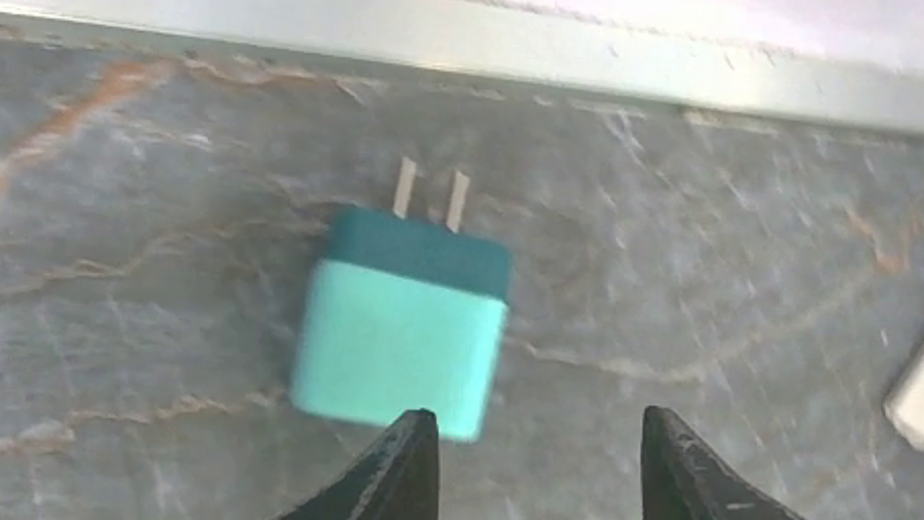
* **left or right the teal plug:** left
